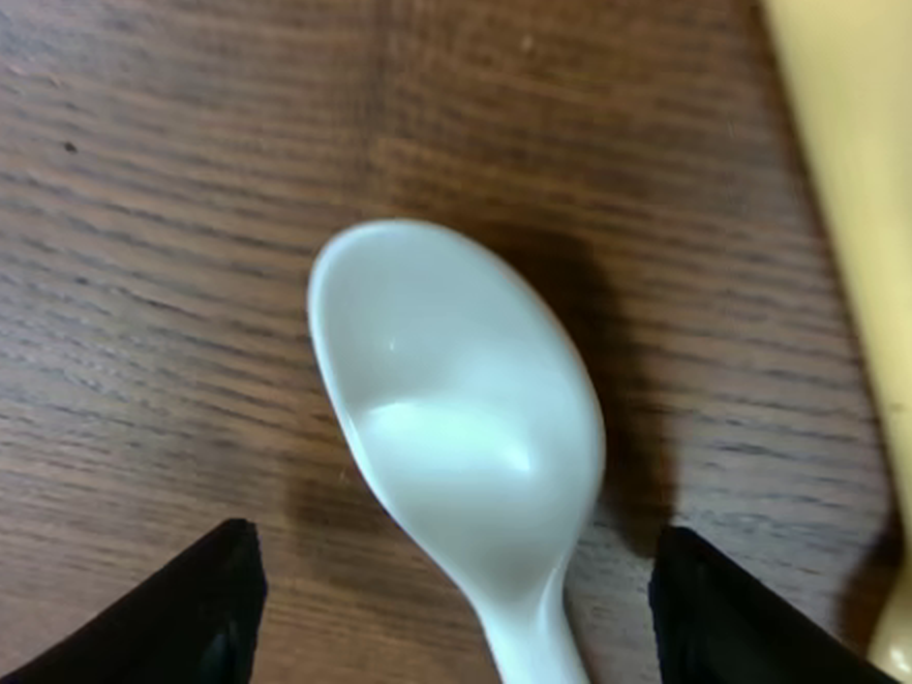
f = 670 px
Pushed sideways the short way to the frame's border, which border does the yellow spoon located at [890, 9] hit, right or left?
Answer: right
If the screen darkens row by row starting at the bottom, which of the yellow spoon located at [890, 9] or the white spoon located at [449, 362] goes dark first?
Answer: the white spoon
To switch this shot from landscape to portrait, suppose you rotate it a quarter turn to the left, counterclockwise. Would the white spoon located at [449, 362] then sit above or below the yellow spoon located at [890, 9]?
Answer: below
